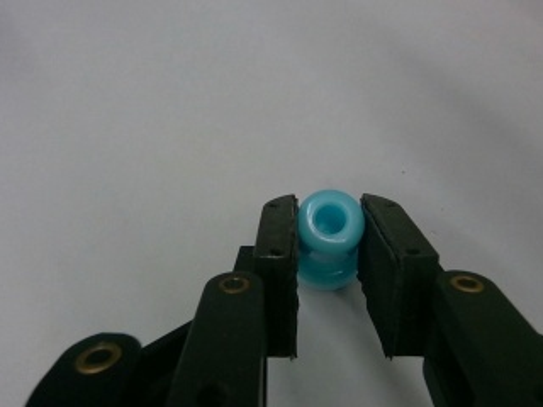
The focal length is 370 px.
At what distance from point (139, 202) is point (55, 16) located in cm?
11.9

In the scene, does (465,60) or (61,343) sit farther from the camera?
(465,60)

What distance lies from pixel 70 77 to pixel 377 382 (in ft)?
0.58

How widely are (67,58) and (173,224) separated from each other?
104mm

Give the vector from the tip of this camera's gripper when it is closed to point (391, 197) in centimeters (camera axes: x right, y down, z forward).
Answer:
(2.6, -1.1, 1.7)

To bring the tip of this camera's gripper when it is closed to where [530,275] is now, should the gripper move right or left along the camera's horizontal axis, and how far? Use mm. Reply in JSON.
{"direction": "right", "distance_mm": 66}

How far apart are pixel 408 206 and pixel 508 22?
10.0 centimetres

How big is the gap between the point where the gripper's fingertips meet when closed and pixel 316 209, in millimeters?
36

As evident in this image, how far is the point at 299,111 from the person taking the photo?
0.15 metres

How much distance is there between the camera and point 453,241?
11.9cm

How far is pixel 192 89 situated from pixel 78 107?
0.163ft

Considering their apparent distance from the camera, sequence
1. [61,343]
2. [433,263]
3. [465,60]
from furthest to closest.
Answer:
1. [465,60]
2. [61,343]
3. [433,263]

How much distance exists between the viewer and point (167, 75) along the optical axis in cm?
16.5

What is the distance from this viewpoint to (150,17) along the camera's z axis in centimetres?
18.1

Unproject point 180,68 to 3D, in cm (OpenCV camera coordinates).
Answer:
(-4.0, -6.0, 16.5)

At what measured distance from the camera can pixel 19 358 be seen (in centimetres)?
12.4

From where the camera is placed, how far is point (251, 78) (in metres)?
0.16

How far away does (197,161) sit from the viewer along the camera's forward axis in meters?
0.14

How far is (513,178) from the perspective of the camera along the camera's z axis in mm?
125

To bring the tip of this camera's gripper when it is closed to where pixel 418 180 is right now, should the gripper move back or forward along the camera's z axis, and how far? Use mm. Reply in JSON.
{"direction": "forward", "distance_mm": 18}

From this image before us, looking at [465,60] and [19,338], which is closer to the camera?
[19,338]

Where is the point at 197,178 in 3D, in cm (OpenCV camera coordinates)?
(-2.8, -0.9, 14.2)

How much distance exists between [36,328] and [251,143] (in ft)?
0.32

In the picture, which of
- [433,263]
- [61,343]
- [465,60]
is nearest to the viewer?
[433,263]

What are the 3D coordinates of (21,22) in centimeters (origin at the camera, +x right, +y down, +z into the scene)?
(-12.3, -8.9, 19.0)

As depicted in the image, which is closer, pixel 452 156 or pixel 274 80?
pixel 452 156

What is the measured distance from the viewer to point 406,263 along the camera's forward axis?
0.07 meters
